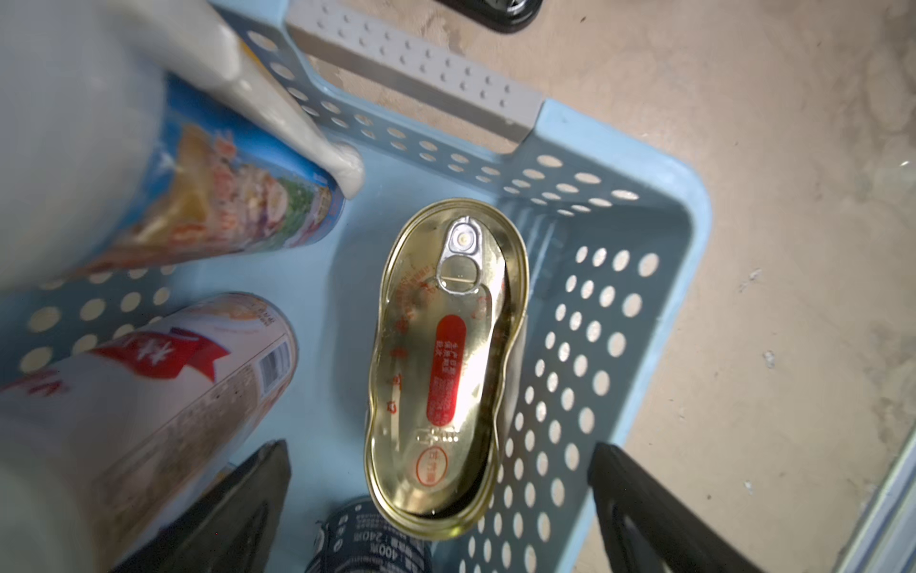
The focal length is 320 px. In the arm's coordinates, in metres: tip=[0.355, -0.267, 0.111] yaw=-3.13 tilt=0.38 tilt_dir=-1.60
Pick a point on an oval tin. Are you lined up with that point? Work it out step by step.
Oval tin: pixel (446, 367)
Going straight down, the gripper lands at: (445, 406)
Gap right in the image ≈ 0.001 m
Gap up in the image ≈ 0.015 m
Image right, in the arm's axes = (cos(yaw), sin(yaw)) = (cos(-3.13), sin(-3.13)) = (-1.000, -0.012)
Image up, in the arm's axes = (-sin(yaw), cos(yaw)) = (0.012, -1.000)
Move = gap right * image right + gap up * image up = 0.001 * (-1.000, -0.012) + 0.015 * (0.012, -1.000) = (-0.001, -0.015) m
Goal = tip + move = (0.355, -0.267) + (-0.001, -0.015) = (0.354, -0.282) m
Distance to move = sqrt((-0.001)^2 + (-0.015)^2) = 0.015 m
Lined up (within 0.02 m)? 0.015 < 0.02, so yes
